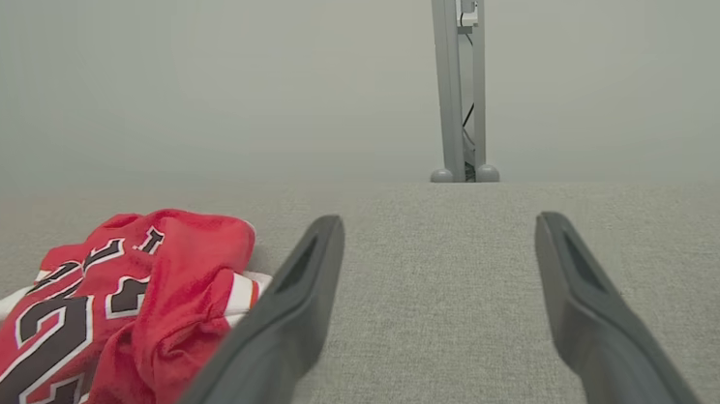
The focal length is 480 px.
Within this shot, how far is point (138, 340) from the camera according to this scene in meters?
0.236

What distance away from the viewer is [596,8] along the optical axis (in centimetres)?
61.9

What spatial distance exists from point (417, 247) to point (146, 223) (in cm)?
19.2

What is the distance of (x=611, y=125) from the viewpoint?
0.697 metres

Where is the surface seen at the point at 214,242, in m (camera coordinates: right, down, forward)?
(-0.090, 0.025, 0.316)

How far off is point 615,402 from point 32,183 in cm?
112.4

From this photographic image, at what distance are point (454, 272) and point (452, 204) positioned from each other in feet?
0.377

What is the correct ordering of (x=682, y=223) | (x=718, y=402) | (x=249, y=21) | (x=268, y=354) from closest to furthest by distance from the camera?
(x=268, y=354), (x=718, y=402), (x=682, y=223), (x=249, y=21)

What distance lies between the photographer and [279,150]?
33.10 inches

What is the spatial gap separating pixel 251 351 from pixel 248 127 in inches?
31.07

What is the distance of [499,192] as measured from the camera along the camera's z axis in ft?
1.532

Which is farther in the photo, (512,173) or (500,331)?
(512,173)

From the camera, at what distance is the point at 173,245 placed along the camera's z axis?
0.275 m

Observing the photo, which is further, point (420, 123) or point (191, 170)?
point (191, 170)

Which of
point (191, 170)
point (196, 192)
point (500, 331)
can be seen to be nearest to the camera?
point (500, 331)

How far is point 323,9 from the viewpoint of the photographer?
2.319 feet

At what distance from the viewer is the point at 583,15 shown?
0.629 meters

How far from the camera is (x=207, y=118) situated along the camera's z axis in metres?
0.837

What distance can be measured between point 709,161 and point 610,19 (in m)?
0.290

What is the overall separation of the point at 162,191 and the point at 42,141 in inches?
19.54

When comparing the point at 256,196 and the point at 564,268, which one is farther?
the point at 256,196

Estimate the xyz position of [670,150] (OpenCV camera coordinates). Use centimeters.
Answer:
(49.0, -8.2, 69.2)

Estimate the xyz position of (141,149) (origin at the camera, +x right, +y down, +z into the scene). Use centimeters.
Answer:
(-37.7, -9.3, 89.6)
